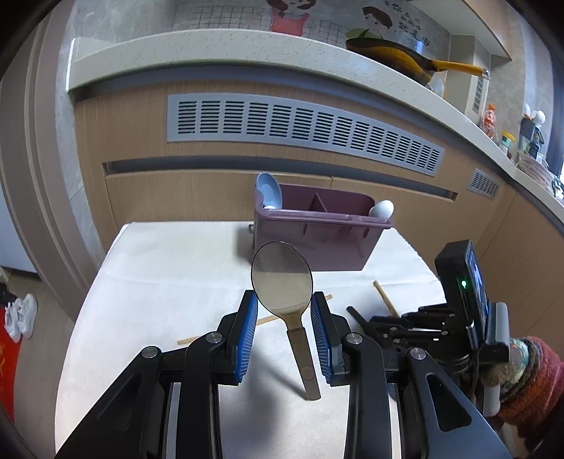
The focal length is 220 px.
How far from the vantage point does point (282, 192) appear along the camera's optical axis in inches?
12.27

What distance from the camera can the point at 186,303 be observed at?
0.774 ft

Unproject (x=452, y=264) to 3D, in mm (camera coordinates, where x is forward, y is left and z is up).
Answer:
(121, -123, -19)

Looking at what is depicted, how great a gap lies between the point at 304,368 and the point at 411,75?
732 mm

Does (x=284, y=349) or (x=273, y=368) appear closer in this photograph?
(x=273, y=368)

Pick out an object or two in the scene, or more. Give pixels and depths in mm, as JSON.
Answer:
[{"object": "white cloth", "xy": [169, 261], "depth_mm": 283}, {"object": "metal spoon", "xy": [282, 278], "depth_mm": 126}]

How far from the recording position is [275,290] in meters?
0.124

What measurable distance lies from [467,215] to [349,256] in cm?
59.6

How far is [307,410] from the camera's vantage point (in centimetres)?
16.0

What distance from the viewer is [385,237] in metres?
0.435

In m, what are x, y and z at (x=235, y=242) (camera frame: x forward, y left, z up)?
(0.347, 0.077, -0.005)

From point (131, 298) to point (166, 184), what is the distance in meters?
0.205

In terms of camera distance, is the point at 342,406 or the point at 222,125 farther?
the point at 222,125

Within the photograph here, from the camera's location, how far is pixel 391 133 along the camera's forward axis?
34.6 centimetres

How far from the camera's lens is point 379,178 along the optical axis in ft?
1.377

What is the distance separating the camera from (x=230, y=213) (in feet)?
1.294

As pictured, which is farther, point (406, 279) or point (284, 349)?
point (406, 279)

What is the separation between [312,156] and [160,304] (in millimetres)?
326
